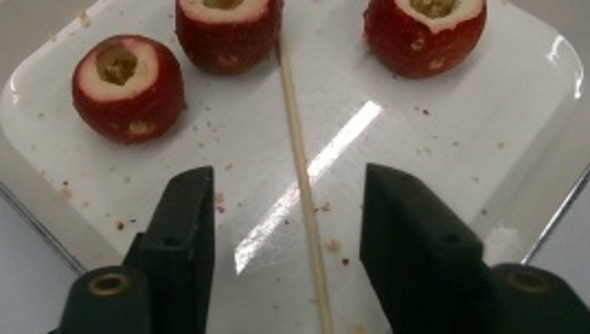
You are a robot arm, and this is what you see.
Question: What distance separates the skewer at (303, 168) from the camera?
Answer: 129 mm

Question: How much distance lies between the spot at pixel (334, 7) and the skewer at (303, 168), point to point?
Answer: 56 mm

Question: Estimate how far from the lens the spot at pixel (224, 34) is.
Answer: 123 mm

